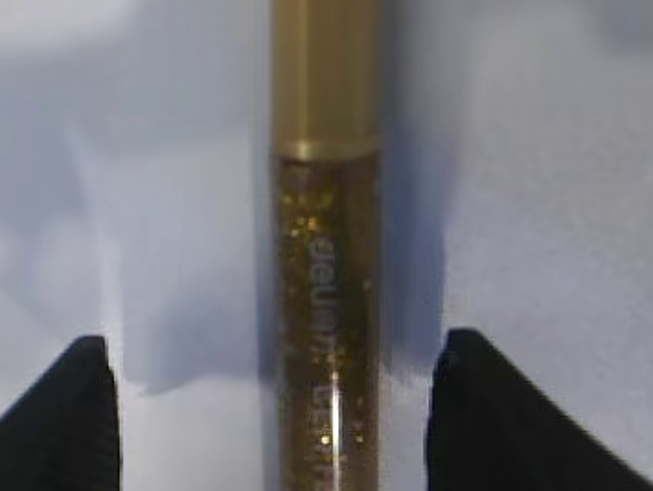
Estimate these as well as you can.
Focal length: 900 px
pixel (600,341) range from camera (inches): 5.1
the gold glue stick at (326,315) distance to camera (inches): 4.5
camera depth of pixel (265,431) (inches): 5.4
real distance the gold glue stick at (326,315) to pixel (600,341) (inches): 1.6
point-to-point distance pixel (379,273)–pixel (451,105) (inches): 0.9
pixel (379,273) z-depth (inches): 4.7
pixel (361,330) distance from lens (inches): 4.6
d(pixel (469,170), pixel (361,330)) (inches): 1.0
